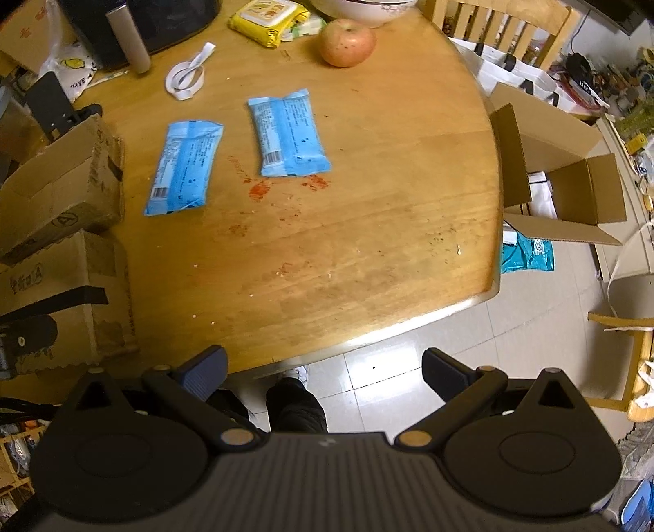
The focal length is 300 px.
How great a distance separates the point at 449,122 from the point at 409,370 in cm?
88.7

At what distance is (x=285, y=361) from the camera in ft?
1.009

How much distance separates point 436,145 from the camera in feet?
1.151

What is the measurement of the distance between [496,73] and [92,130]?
2.228 ft

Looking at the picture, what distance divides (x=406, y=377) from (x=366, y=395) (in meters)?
0.158

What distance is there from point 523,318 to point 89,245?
137.9cm

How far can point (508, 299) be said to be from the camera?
1086 millimetres

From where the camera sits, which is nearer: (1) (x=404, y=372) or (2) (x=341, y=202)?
(2) (x=341, y=202)

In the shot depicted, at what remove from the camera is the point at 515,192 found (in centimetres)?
37.3

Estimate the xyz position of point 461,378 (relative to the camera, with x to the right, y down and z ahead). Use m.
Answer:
(0.048, 0.036, 0.096)

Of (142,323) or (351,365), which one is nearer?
(142,323)

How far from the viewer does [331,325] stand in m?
0.314

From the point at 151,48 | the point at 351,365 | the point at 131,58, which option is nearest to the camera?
the point at 131,58

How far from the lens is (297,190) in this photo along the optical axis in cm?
33.3

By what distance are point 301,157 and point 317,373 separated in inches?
33.26

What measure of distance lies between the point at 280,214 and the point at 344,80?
0.727 ft

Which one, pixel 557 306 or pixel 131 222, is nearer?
pixel 131 222

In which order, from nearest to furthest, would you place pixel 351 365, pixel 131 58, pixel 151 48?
pixel 131 58 < pixel 151 48 < pixel 351 365

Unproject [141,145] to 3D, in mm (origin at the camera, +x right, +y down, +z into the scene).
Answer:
(-255, -181, 336)

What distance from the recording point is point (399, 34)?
1.260ft

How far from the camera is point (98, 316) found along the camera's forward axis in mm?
234

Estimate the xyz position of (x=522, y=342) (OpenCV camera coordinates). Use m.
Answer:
(0.832, 0.278, 1.065)

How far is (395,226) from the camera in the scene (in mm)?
332
